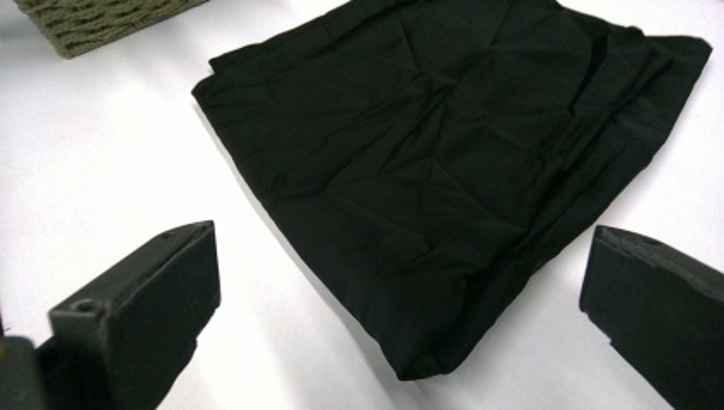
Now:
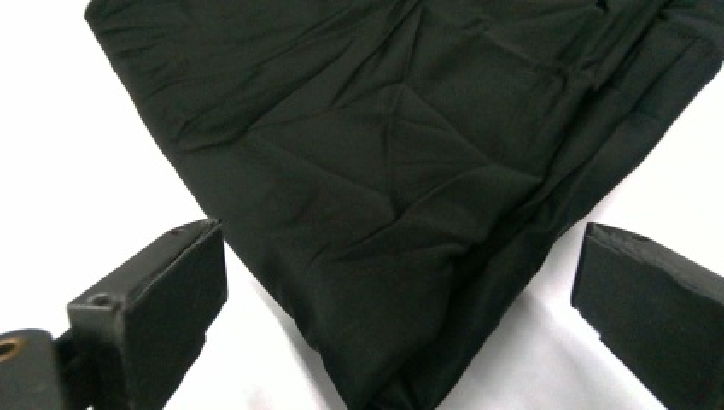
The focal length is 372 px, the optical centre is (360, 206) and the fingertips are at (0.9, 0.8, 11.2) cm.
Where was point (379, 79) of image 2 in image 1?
[415, 154]
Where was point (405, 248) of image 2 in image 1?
[436, 269]
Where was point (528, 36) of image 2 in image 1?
[519, 129]
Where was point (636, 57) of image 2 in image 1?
[593, 149]
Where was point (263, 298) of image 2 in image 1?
[333, 306]
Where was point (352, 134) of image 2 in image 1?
[397, 192]
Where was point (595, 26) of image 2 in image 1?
[565, 125]
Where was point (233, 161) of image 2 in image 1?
[315, 207]
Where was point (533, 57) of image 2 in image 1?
[522, 144]
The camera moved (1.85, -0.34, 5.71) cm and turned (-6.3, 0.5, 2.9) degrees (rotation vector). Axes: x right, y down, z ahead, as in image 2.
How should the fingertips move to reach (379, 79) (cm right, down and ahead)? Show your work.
In image 1: (415, 154)
Lens distortion: small
Without the rotation = (415, 154) rotated by (6.3, -0.5, -2.9) degrees = (409, 109)
Parallax in x = 409 − 379 = 30 px
Pixels from centre = 409 − 360 = 49 px
Depth = (focal length × move right − pixels from centre × move ahead) / parallax = (372 × 1.85 − 49 × 5.71) / 30 = (688.2 − 279.79) / 30 = 408.41 / 30 = 13.6 cm
Right of the camera = (x − centre x) × depth / focal length = (379 − 360) × 13.6 / 372 = 0.7 cm
Down from the camera = (y − centre y) × depth / focal length = (79 − 206) × 13.6 / 372 = -4.6 cm
From the fingertips = (right, down, depth) − fingertips = (0.7, -4.6, 13.6) − (0.9, 0.8, 11.2) = (-0.2, -5.4, 2.4) cm
Is that point where the fingertips would close? no
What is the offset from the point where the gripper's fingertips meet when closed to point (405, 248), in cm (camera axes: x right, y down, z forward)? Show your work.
In image 1: (436, 269)
Lens distortion: small
Without the rotation = (436, 269) rotated by (6.3, -0.5, -2.9) degrees = (434, 224)
Parallax in x = 434 − 405 = 29 px
Pixels from centre = 434 − 360 = 74 px
Depth = (focal length × move right − pixels from centre × move ahead) / parallax = (372 × 1.85 − 74 × 5.71) / 29 = (688.2 − 422.54) / 29 = 265.66 / 29 = 9.2 cm
Right of the camera = (x − centre x) × depth / focal length = (405 − 360) × 9.2 / 372 = 1.1 cm
Down from the camera = (y − centre y) × depth / focal length = (248 − 206) × 9.2 / 372 = 1.0 cm
From the fingertips = (right, down, depth) − fingertips = (1.1, 1.0, 9.2) − (0.9, 0.8, 11.2) = (0.2, 0.2, -2.0) cm
Is that point where the fingertips would close? yes
